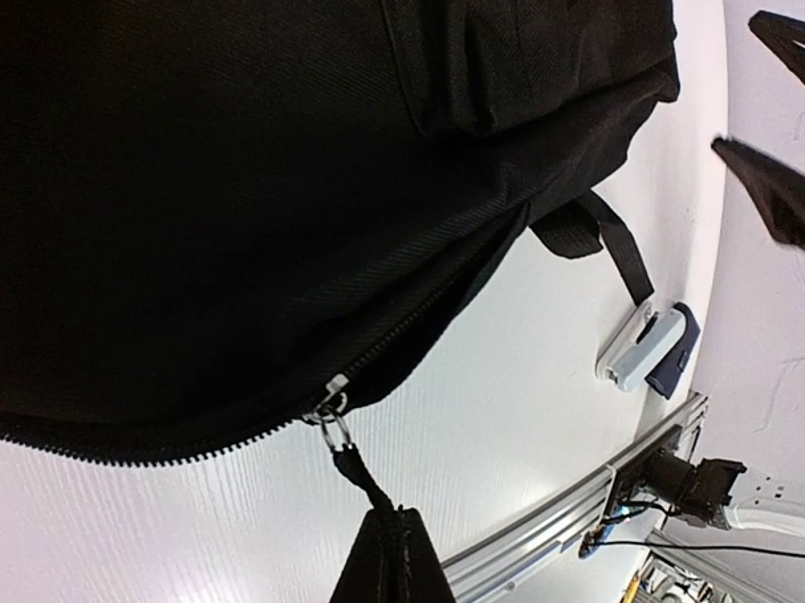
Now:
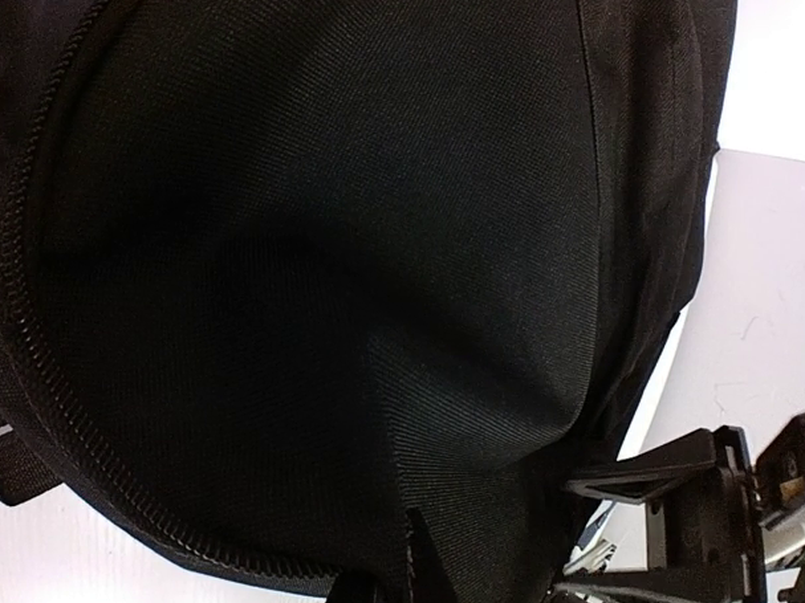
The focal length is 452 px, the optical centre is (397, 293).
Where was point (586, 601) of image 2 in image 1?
[684, 459]
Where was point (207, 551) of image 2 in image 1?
on the gripper
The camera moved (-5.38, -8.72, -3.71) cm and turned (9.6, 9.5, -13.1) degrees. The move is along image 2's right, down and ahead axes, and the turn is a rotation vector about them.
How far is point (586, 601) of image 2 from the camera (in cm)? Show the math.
Match in image 1: (684, 459)
Lens distortion: too large to triangulate
Estimated depth ≈ 53.7 cm
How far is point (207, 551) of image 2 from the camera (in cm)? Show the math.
Match in image 1: it moves with the camera, so can't triangulate
Estimated depth ≈ 6.7 cm
